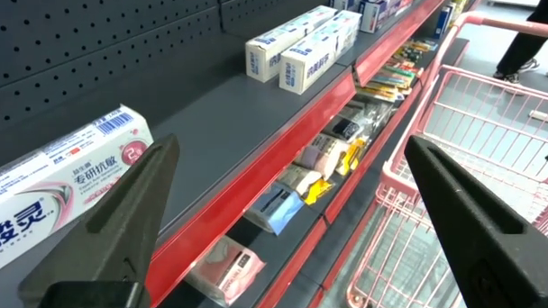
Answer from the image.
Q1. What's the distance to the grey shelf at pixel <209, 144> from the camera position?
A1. 34.7 centimeters, roughly.

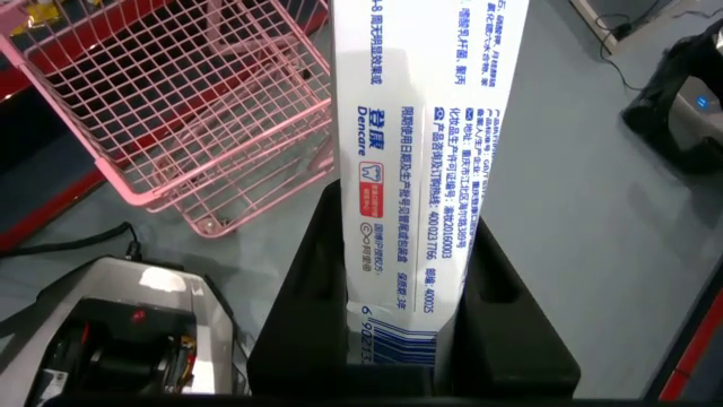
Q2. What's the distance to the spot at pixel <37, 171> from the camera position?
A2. 99.1 centimeters, roughly.

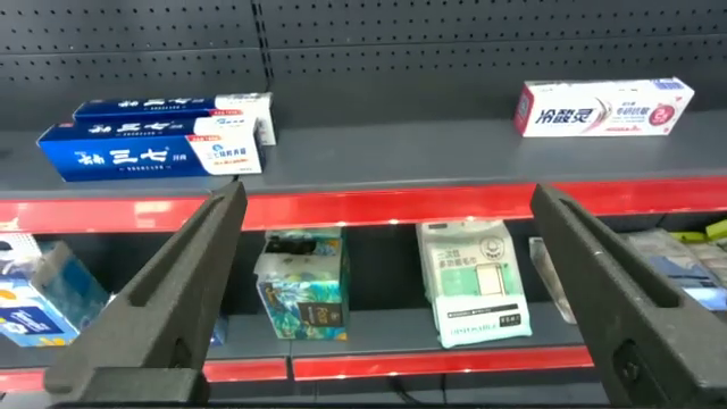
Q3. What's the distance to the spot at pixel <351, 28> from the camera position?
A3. 57.2 centimeters, roughly.

